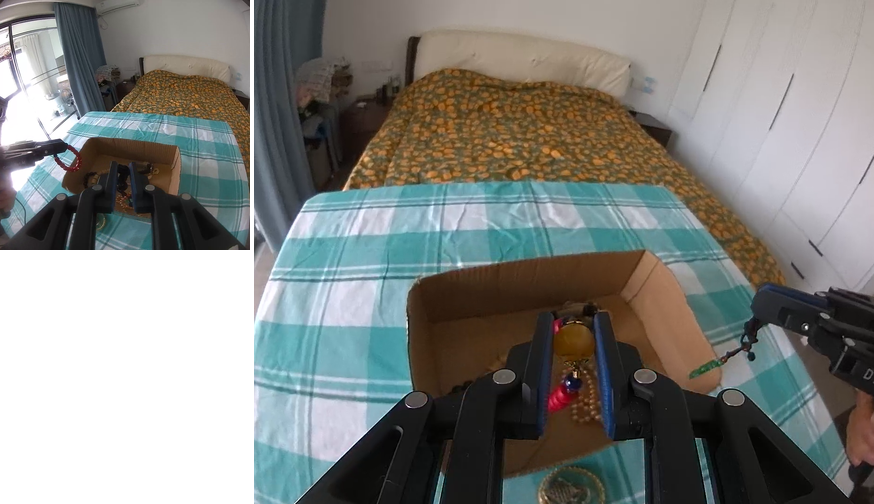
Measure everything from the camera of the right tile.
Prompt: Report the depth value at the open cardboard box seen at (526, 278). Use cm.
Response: 32.3 cm

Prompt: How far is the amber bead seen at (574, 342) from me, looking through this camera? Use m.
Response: 0.118 m

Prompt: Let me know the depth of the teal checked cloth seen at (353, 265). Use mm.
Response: 351 mm

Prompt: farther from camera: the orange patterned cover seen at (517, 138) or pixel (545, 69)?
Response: pixel (545, 69)

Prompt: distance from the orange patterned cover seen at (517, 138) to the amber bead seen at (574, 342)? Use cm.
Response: 148.1 cm

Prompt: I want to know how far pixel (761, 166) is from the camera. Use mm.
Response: 1684 mm

